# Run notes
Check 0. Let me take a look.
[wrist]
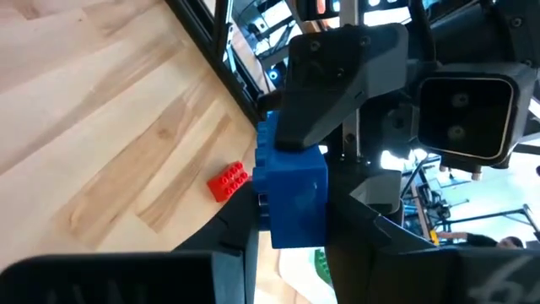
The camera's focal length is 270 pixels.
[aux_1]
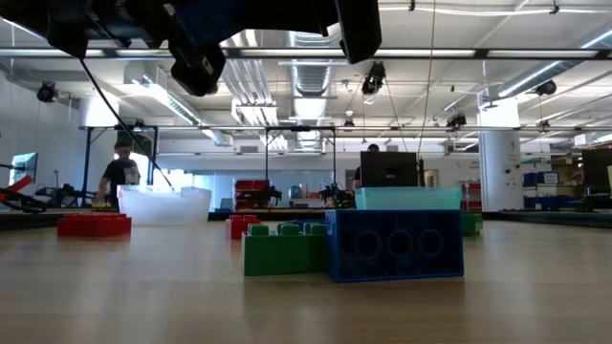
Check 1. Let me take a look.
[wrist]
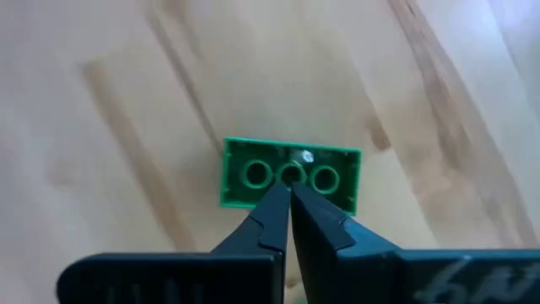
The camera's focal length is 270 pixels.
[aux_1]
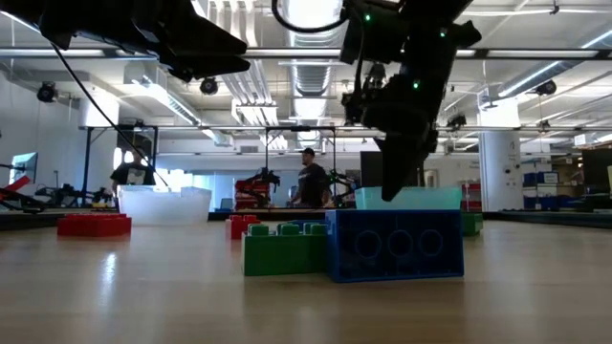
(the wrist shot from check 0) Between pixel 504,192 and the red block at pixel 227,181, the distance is 446.2 cm.
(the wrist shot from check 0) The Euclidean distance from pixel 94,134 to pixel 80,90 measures 4.4 cm.
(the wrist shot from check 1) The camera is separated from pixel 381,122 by 15.1 cm.
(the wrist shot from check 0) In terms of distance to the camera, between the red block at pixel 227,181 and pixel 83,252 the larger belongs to the red block at pixel 227,181.
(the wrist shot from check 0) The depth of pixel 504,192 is 351.4 cm.
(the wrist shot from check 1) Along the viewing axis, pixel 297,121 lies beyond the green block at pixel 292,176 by 2.3 cm.
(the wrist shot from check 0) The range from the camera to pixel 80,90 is 25.5 cm.
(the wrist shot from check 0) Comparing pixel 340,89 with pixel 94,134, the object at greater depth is pixel 94,134.
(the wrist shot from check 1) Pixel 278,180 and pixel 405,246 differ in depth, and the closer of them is pixel 278,180.
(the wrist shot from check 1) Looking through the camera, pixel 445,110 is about 15.5 cm away.
